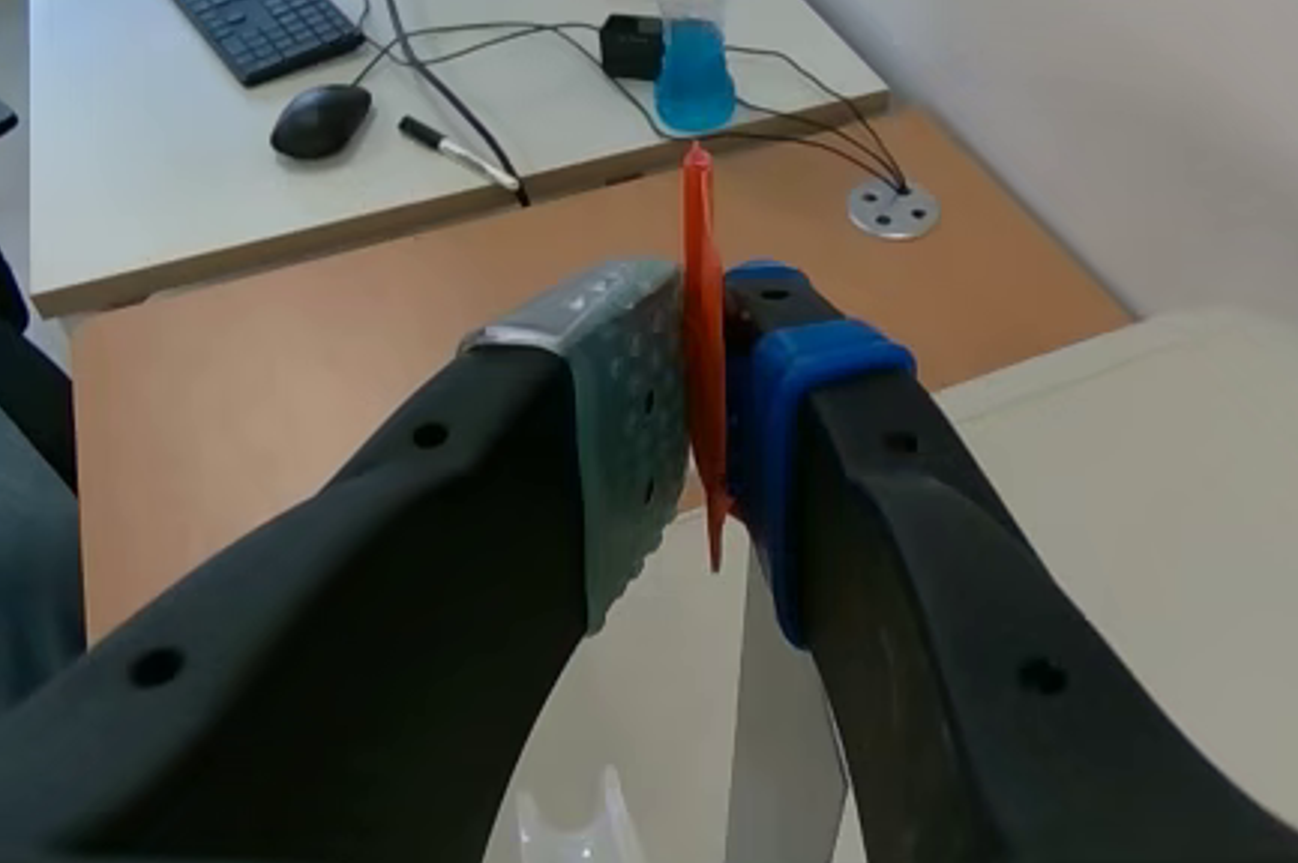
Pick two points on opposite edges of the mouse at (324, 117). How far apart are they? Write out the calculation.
Actual size ≈ 8.3 cm
Opposite edges: (286, 156), (354, 88)
Size in the image = √((354 − 286)² + (156 − 88)²) = 96 px
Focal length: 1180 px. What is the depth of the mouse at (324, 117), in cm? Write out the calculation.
Depth = focal length × actual size / size in the image = 1180 × 8.3 / 96 = 102.0 cm
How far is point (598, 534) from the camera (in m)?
0.109
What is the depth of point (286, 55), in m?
1.050
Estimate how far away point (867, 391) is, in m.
0.100
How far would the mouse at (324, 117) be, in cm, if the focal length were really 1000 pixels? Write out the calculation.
Depth = focal length × actual size / size in the image = 1000 × 8.3 / 96 = 86.5 cm
